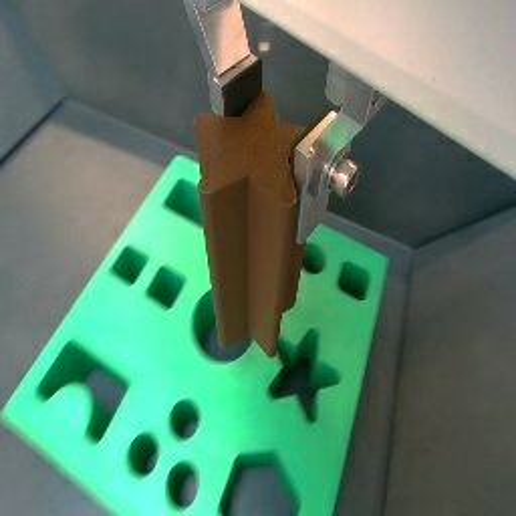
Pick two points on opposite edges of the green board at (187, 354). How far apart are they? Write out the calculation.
Actual size ~ 22.9 cm
Edge pixels: (78, 300), (349, 434)
Apparent size = sqrt((349 - 78)**2 + (434 - 300)**2) = 302 px
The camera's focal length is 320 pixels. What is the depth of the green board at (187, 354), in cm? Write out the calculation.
Depth = focal length * actual size / apparent size = 320 * 22.9 / 302 = 24.3 cm
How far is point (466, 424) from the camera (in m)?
0.227
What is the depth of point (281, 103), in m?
0.339
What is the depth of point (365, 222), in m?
0.363
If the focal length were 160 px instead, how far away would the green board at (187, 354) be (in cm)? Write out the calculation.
Depth = focal length * actual size / apparent size = 160 * 22.9 / 302 = 12.1 cm
